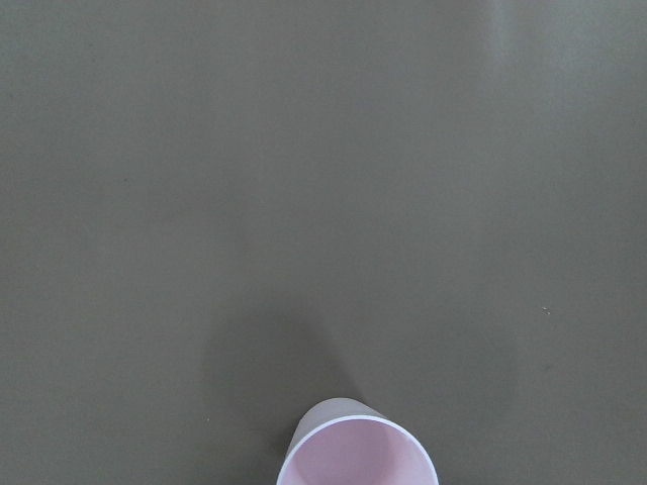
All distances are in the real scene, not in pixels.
Prompt: What's the straight distance from point (x=568, y=57) over to point (x=411, y=395)? Round it.
Response: 10 inches.

Prompt: is point (x=384, y=406) closer than 5.9 inches to the camera
True or false?
Response: False.

Prompt: What is the direct line distance between point (x=63, y=318) and point (x=384, y=406)? Round it.
Response: 8 inches.

Prompt: distance from camera to point (x=498, y=352)? Round it.
Response: 12 inches.

Prompt: the depth at point (x=568, y=57)? Round it.
Response: 13 inches.

Prompt: What is the depth value of point (x=63, y=318)? Round it.
Response: 11 inches.

Prompt: Length of the straight line joining point (x=321, y=67) and point (x=498, y=352)? Round it.
Response: 9 inches.

Prompt: depth of point (x=411, y=395)
Round it.
Response: 12 inches.

